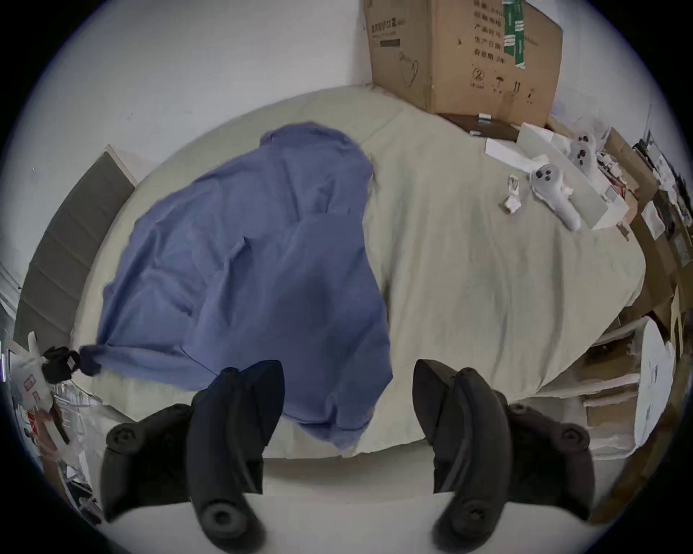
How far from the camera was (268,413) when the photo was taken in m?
0.085

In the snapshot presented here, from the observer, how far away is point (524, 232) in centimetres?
19.5

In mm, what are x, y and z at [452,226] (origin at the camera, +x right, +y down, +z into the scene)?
(122, -59, 211)

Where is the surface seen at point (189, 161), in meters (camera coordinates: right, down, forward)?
(-0.558, -0.411, 0.509)

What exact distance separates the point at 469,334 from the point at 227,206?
1.196ft

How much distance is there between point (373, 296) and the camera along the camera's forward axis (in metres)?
0.182

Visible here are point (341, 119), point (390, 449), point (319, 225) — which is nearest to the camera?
point (390, 449)

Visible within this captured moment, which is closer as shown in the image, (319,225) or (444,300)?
(444,300)

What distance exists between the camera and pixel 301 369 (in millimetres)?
178

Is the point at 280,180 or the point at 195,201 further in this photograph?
the point at 195,201

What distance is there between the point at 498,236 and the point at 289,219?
256mm

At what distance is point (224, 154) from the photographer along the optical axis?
434mm

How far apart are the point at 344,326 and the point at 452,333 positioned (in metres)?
0.099

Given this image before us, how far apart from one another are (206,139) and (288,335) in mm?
978

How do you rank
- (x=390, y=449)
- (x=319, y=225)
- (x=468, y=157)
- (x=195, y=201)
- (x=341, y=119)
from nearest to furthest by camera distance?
(x=390, y=449) → (x=319, y=225) → (x=468, y=157) → (x=195, y=201) → (x=341, y=119)

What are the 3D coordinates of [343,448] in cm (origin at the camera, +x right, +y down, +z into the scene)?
(-0.2, 13.8, 12.8)

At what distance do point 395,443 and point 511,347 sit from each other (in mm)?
132

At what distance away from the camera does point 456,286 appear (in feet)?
0.586

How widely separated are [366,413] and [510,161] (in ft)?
1.525

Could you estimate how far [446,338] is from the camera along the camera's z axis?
0.519 feet

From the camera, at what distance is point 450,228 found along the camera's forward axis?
210 mm

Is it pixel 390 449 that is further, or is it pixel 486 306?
pixel 486 306

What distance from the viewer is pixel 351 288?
7.35 inches
